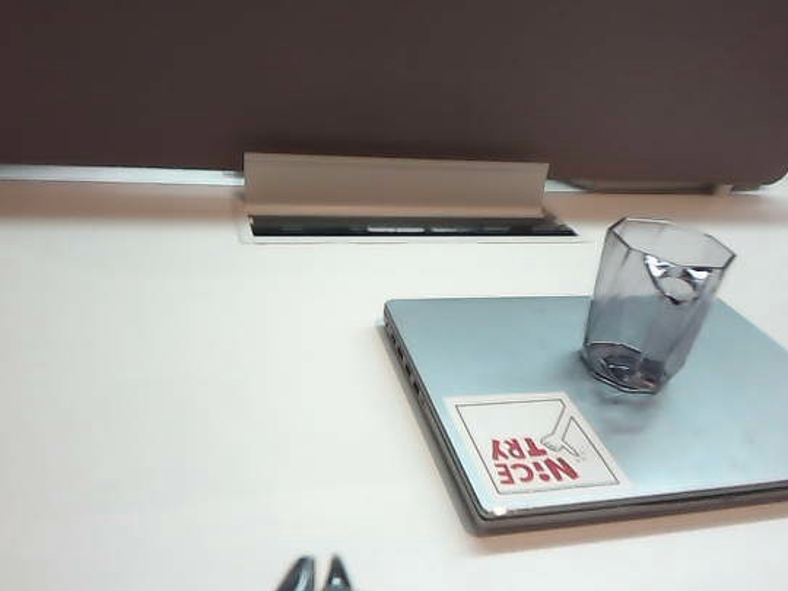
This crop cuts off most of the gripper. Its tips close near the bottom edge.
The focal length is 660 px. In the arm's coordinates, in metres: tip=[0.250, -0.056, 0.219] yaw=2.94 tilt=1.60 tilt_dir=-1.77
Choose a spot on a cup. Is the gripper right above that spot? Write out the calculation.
Cup: at (661, 270)
Spot straight below the gripper: below the image
Offset right in the image ≈ 0.187 m
Offset up in the image ≈ 0.316 m
Image right, in the arm's axes = (cos(yaw), sin(yaw)) = (cos(2.94), sin(2.94)) = (-0.980, 0.200)
Image up, in the arm's axes = (-sin(yaw), cos(yaw)) = (-0.200, -0.980)
Move = offset right × image right + offset up × image up = 0.187 × (-0.980, 0.200) + 0.316 × (-0.200, -0.980) = (-0.246, -0.272) m
Target = tip + move = (0.250, -0.056) + (-0.246, -0.272) = (0.004, -0.328) m
Length of the move = √((-0.246)² + (-0.272)²) = 0.367 m
Lined up (within 0.02 m)? 0.367 ≥ 0.02, so no
